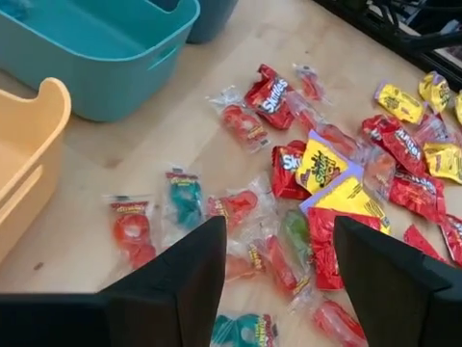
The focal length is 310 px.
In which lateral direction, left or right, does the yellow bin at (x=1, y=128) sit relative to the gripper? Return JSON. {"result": "left"}
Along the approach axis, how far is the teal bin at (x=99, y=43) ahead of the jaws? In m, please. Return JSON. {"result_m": 0.241}
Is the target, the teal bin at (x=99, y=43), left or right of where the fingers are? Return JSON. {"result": "left"}
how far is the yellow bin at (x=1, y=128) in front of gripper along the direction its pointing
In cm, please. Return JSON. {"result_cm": 10.9}
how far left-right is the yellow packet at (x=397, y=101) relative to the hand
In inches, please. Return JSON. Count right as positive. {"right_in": 8.3}
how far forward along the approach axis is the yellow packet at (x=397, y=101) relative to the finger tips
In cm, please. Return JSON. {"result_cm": 38.8}
